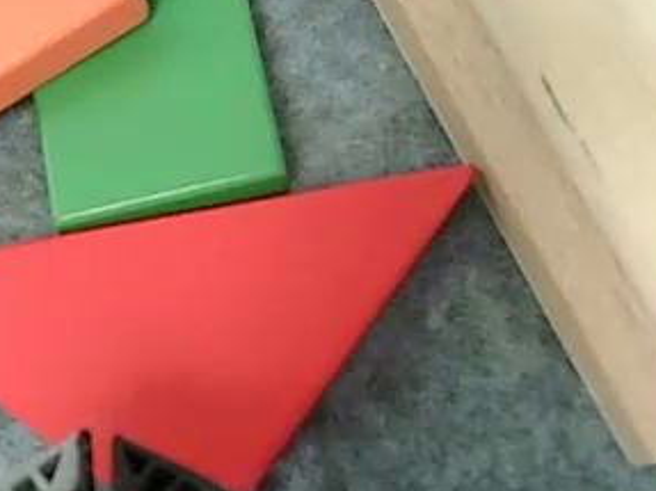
[request] Should someone behind the camera, looking the same way, grab the green square with their right or left hand to avoid reaching across their body?
[reply] left
[request] Which vertical rule-of-thirds line is the red triangle nearer to: right or left?
[reply] left
[request] Hit the red triangle from its left side, as seen in the image: would it move toward the picture's middle?
[reply] yes
[request] Scanning this photo from bottom to top, which of the green square or the red triangle do you reach last?
[reply] the green square
